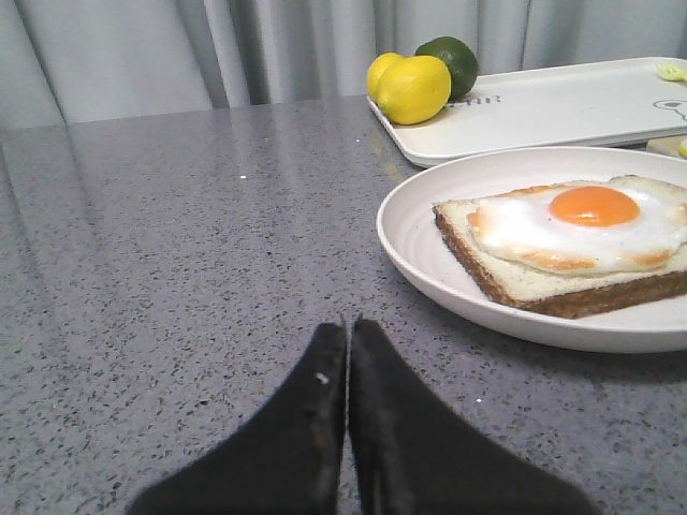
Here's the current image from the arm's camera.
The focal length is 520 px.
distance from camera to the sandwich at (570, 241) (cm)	24
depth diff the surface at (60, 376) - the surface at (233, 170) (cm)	-23
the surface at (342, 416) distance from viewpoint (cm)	10
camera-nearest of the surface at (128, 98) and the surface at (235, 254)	surface at (235, 254)
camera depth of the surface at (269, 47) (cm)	68
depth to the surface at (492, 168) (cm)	35
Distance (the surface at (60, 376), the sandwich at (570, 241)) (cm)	24
